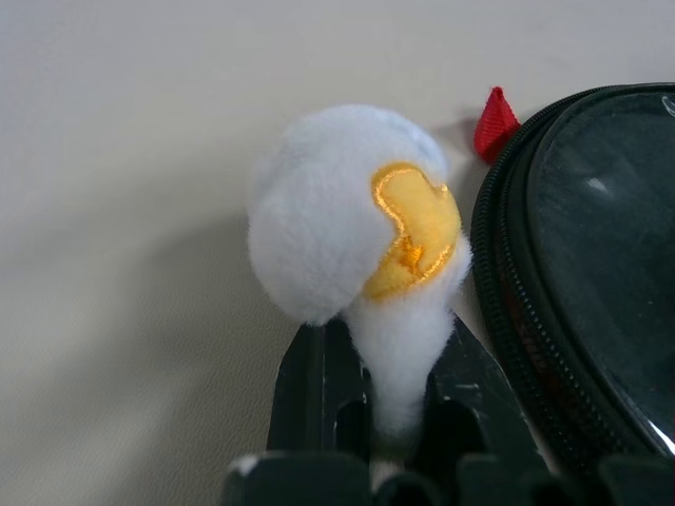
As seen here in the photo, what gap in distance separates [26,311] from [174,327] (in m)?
0.037

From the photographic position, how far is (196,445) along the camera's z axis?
0.288ft

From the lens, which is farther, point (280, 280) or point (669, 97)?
point (669, 97)

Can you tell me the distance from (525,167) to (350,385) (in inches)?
3.60

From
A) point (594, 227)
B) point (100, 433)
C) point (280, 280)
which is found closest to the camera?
point (280, 280)

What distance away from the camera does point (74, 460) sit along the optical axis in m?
0.085

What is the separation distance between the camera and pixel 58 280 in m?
0.106

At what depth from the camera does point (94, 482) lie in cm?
8.3

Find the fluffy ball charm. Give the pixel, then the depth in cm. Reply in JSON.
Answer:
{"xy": [353, 211], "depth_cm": 6.2}

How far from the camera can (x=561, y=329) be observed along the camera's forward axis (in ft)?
0.302

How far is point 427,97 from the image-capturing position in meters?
0.163

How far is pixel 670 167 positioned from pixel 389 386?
135mm

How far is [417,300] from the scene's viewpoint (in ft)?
0.216

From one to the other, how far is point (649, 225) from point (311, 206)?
11.8cm

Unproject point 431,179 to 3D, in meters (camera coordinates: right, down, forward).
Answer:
(0.016, -0.013, 0.070)

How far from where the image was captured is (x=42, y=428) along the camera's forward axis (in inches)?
3.43

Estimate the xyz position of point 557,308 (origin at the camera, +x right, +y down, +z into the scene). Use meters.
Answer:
(0.050, 0.012, 0.094)

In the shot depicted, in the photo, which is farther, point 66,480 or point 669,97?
point 669,97
